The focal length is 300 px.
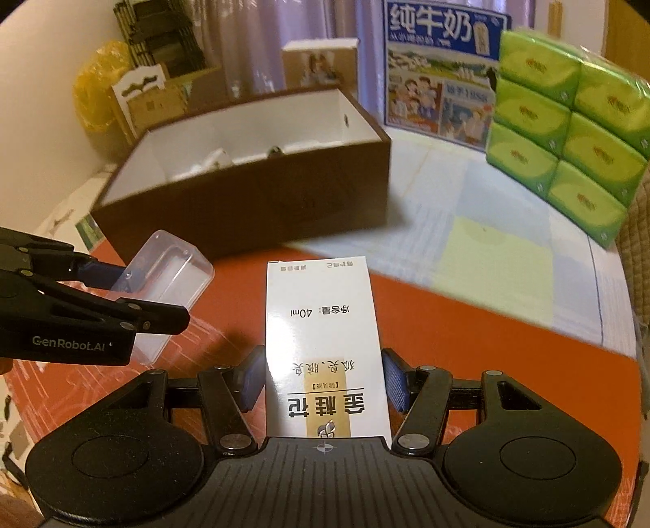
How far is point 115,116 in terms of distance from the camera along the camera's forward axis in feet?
3.47

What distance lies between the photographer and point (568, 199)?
13.22 inches

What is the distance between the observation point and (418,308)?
291 mm

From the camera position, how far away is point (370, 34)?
104.1 cm

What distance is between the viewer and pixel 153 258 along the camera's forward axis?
0.19 meters

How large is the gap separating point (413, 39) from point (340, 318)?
52.1 centimetres

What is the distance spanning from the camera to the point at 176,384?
0.09 metres

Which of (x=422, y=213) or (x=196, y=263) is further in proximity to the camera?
(x=422, y=213)

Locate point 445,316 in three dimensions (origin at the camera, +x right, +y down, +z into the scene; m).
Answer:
(0.117, 0.036, 0.282)

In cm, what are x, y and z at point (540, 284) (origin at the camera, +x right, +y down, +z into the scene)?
(25.0, 0.5, 29.0)

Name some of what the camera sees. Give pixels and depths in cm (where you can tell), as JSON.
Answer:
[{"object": "brown box", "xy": [252, 203], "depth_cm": 30.4}, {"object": "white carton", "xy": [325, 345], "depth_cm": 13.3}, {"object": "yellow bag", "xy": [98, 81]}]

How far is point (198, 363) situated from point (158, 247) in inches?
5.11

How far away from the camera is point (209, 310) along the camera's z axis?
12.12 inches

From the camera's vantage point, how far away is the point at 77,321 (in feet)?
0.30

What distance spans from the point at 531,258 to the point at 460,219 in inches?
4.22

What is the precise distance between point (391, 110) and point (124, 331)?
59.0 cm

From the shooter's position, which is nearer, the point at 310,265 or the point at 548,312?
the point at 310,265
